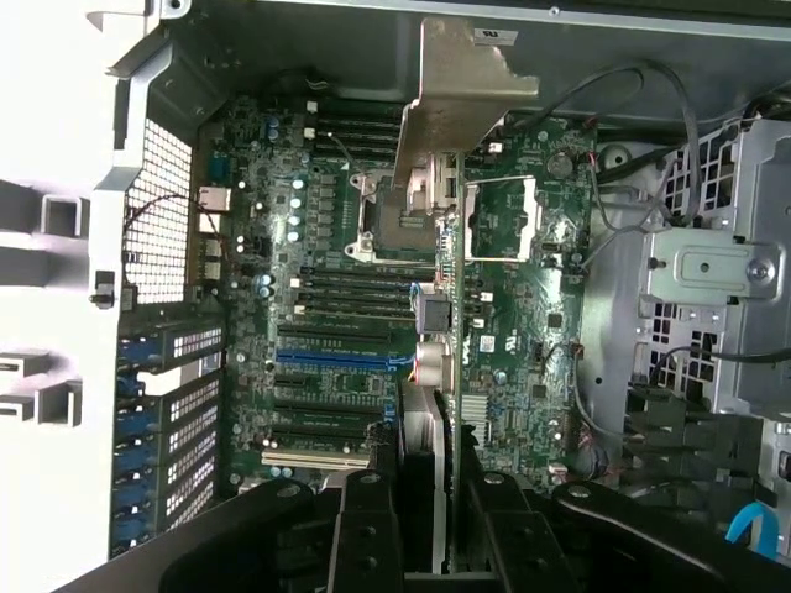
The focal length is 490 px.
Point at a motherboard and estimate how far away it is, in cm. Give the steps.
Position in the image: (325, 252)
Opposite edges: (215, 292), (581, 300)
Apparent size = sqrt((581 - 215)^2 + (300 - 292)^2) = 366 px
True size: about 29.5 cm
Depth = focal length * true size / apparent size = 490 * 29.5 / 366 = 39.5 cm
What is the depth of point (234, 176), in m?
0.389
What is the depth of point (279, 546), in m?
0.095
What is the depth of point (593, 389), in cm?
40.7
